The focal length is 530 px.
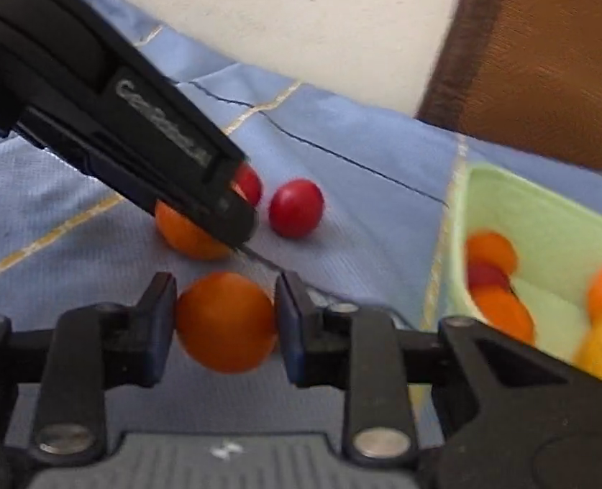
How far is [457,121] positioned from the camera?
0.43 metres

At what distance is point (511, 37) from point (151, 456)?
0.42 m

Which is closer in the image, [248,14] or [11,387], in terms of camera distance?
[11,387]

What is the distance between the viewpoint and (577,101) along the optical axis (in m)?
0.39

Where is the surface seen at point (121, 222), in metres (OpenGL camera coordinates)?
(-0.079, 0.009, -0.230)

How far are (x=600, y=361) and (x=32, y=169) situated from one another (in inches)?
10.58

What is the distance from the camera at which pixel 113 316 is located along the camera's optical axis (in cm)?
10.0

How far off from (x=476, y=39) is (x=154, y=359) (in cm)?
38.5

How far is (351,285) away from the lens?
245 mm

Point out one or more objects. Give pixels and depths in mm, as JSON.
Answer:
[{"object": "basket", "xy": [587, 228], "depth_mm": 287}]

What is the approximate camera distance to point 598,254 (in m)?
0.29

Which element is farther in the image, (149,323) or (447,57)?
(447,57)

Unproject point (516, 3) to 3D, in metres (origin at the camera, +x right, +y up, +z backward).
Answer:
(0.175, 0.178, -0.366)

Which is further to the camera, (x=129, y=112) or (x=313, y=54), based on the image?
(x=313, y=54)

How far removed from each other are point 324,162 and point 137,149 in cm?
24.3

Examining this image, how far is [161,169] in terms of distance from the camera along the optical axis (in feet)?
0.42

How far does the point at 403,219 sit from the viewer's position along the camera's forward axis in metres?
0.32

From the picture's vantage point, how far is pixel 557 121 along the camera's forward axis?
398mm
